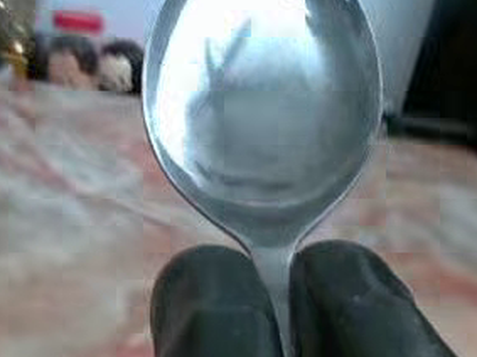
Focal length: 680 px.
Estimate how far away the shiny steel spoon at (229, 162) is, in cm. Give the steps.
Actual size ≈ 3.5 cm
Endpoints: (151, 142), (344, 193)
Size in the image = sqrt((344 - 151)^2 + (193 - 142)^2) = 200 px
Distance from the camera = focal length * actual size / size in the image = 680 * 3.5 / 200 = 11.9 cm
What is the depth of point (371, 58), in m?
0.120
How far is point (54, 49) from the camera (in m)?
1.325
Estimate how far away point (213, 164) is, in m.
0.118
